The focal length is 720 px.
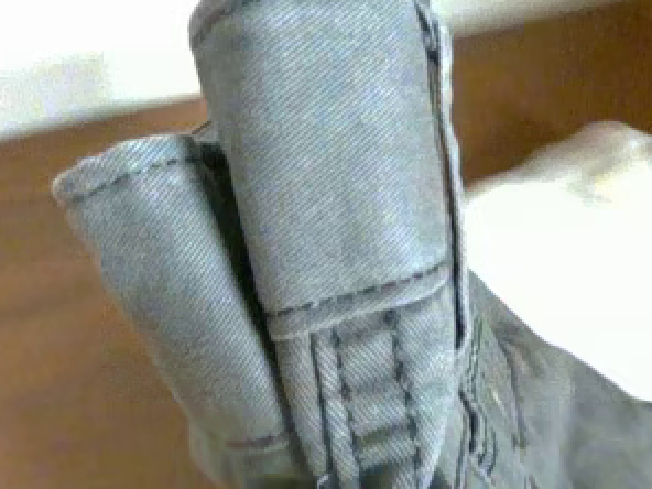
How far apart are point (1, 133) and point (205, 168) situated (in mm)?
408

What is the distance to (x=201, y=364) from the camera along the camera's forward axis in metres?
0.087

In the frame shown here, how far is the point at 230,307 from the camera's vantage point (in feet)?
0.278

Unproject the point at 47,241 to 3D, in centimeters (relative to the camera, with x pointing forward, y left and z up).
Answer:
(42.1, 15.9, 0.2)

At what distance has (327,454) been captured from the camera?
0.083 meters

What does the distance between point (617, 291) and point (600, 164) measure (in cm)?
8.1

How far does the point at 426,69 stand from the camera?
80 millimetres

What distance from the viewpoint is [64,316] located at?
0.406m

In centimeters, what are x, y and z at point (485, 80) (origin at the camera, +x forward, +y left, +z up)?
(52.6, -12.0, 12.3)

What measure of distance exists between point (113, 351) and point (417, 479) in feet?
1.136

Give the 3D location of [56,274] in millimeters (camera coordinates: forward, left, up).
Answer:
(415, 151, -17)

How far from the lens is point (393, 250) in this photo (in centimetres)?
8.2

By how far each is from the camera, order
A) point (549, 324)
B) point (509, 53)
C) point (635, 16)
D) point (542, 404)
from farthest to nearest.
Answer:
point (635, 16), point (509, 53), point (549, 324), point (542, 404)

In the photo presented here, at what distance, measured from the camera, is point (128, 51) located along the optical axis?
1.401 feet

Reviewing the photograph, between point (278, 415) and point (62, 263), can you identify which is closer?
point (278, 415)

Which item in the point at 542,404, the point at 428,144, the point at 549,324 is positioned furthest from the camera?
the point at 549,324

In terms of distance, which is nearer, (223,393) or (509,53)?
(223,393)

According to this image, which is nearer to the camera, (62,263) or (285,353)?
(285,353)

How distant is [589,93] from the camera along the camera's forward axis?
53.8cm

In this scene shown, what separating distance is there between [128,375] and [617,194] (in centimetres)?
30.5

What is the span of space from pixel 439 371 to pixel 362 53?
0.125 feet

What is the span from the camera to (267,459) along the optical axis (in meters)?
0.087

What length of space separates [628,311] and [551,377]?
71 millimetres
